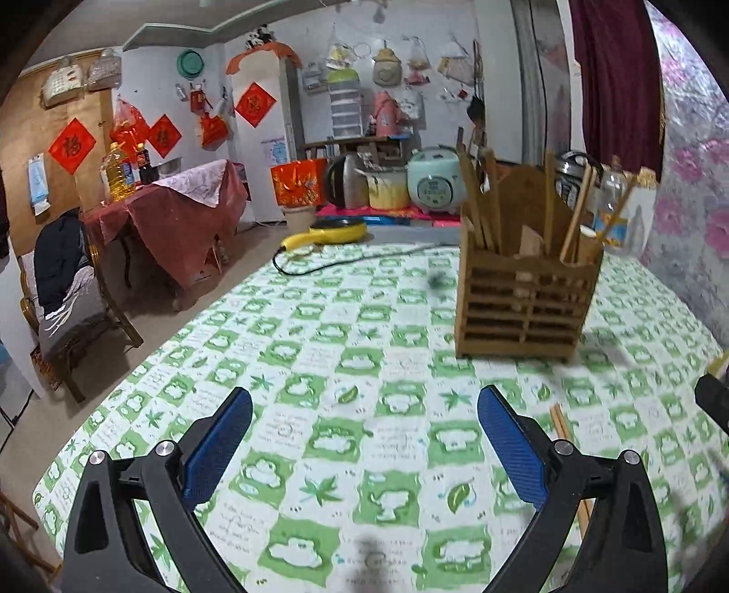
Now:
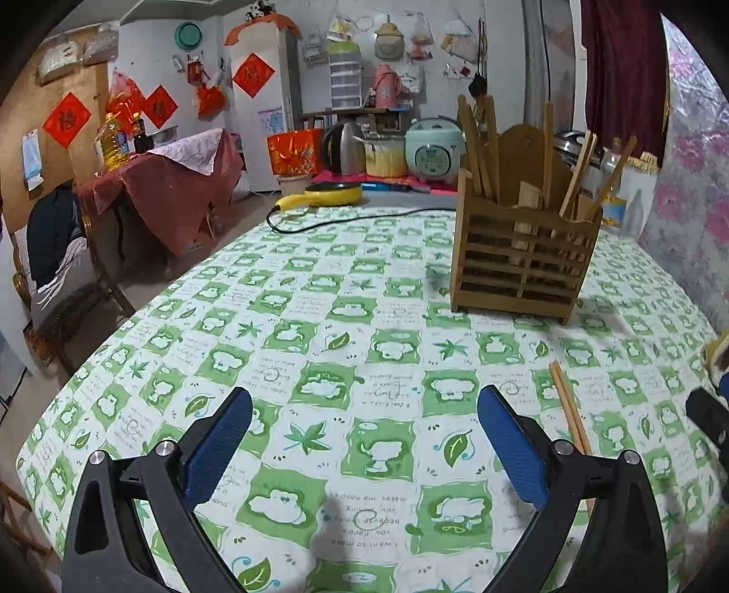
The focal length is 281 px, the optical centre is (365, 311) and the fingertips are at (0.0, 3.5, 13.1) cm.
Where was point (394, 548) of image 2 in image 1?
[401, 584]
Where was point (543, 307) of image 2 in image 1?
[546, 349]
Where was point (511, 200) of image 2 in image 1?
[513, 247]
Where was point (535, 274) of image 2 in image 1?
[537, 319]
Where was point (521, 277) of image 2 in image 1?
[523, 323]
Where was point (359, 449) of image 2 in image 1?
[369, 499]
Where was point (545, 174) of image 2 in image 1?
[545, 224]
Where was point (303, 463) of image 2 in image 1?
[318, 513]
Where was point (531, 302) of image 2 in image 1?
[534, 345]
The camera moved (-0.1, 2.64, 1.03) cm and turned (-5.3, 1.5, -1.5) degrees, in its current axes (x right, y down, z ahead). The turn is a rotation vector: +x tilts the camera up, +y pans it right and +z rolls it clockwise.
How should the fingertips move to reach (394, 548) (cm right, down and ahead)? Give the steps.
Match in image 1: (401, 584)
Lens distortion: too large to triangulate
Depth ≈ 10.6 cm
Right of the camera ≈ 1.5 cm
Down from the camera ≈ 12.2 cm
From the fingertips = (right, down, depth) - fingertips = (1.5, 12.2, 10.6) - (0.0, 3.5, 13.1) = (1.5, 8.7, -2.5) cm
Would the fingertips close on that exact spot? no
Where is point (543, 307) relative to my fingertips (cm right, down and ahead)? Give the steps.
Match in image 1: (546, 349)
Lens distortion: too large to triangulate
Depth ≈ 25.2 cm
Right of the camera ≈ 18.6 cm
Down from the camera ≈ -0.4 cm
From the fingertips = (right, down, depth) - fingertips = (18.6, -0.4, 25.2) - (0.0, 3.5, 13.1) = (18.6, -3.9, 12.1) cm
Would the fingertips close on that exact spot? no
